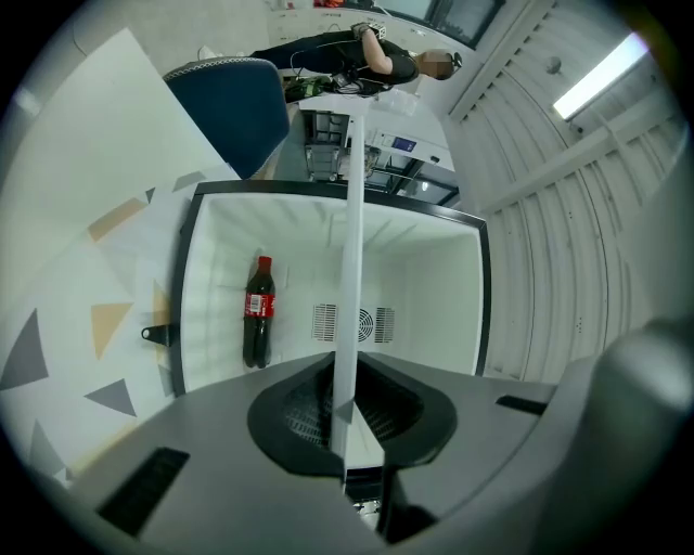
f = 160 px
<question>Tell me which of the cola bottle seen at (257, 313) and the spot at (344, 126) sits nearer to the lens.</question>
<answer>The cola bottle seen at (257, 313).</answer>
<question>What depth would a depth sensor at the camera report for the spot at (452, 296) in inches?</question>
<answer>About 9.8 in.</answer>
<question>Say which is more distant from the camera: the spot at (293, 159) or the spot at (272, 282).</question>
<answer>The spot at (293, 159).</answer>
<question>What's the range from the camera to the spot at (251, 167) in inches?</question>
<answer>About 17.8 in.</answer>
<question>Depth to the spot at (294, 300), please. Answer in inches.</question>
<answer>About 14.4 in.</answer>
